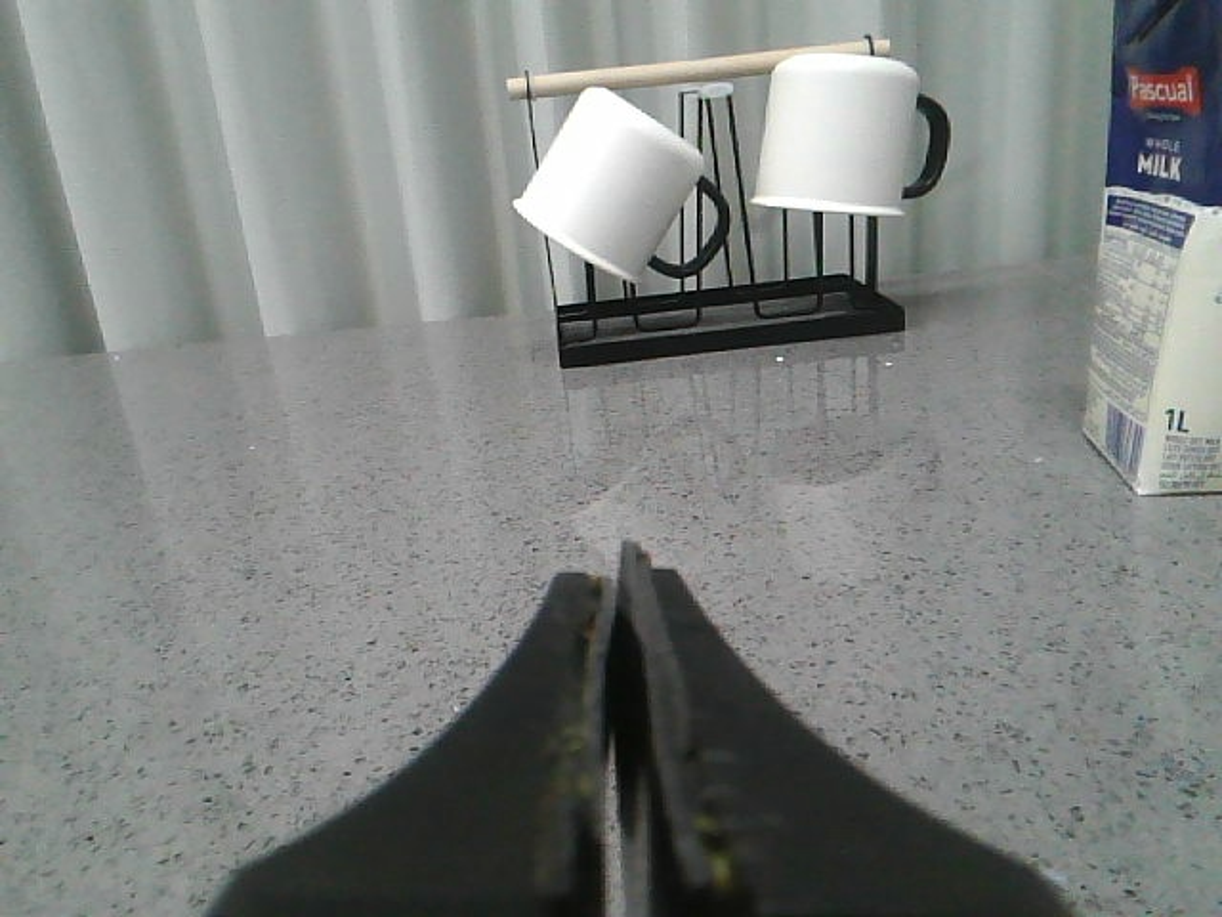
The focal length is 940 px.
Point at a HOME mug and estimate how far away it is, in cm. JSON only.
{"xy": [613, 182], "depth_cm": 54.1}
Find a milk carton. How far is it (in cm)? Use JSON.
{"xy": [1156, 344], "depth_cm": 35.2}
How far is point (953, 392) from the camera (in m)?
0.503
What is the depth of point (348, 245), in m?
0.778
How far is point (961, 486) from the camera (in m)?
0.393
